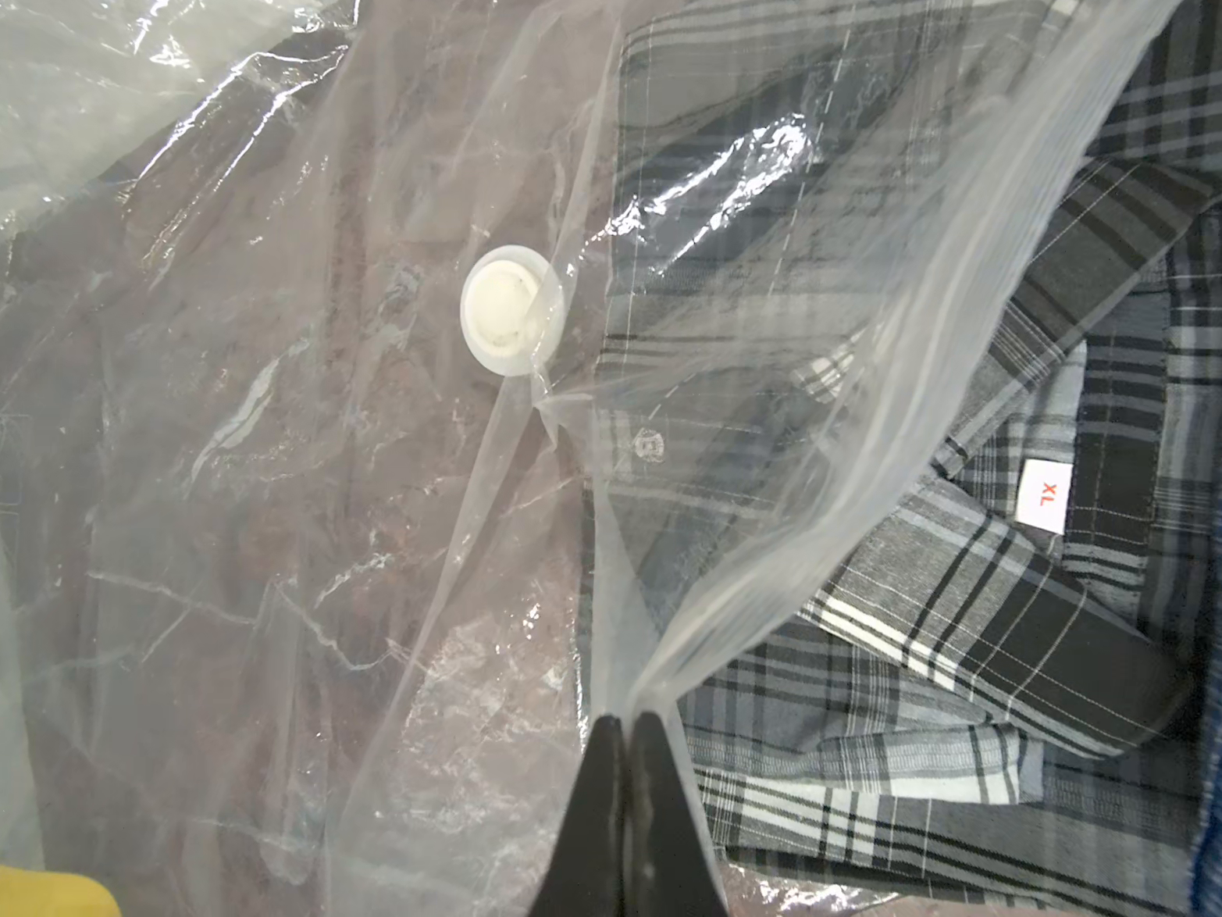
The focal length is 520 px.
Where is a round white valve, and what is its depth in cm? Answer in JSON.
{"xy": [509, 326], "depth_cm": 24.2}
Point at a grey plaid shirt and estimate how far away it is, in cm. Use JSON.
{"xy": [946, 743], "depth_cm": 16.5}
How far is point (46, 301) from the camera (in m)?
0.35
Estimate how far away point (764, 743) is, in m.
0.18
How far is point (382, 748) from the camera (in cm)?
25.7
